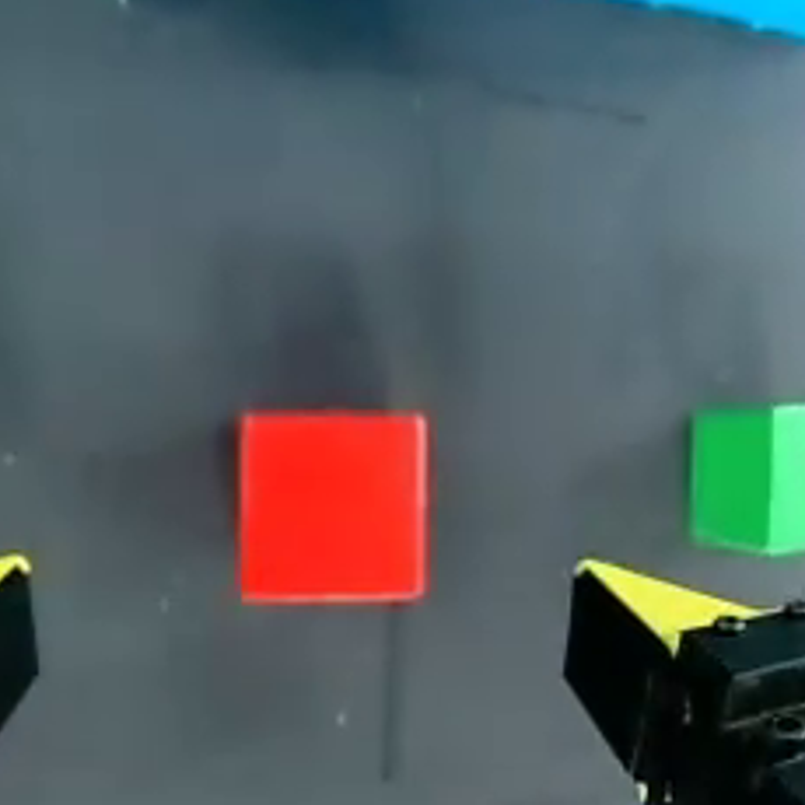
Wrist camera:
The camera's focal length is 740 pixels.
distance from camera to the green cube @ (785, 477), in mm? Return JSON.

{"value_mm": 119}

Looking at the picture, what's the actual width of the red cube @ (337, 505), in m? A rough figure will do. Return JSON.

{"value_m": 0.03}

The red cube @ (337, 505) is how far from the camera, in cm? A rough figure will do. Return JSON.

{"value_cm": 11}

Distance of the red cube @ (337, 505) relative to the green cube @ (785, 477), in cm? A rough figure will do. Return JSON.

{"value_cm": 9}

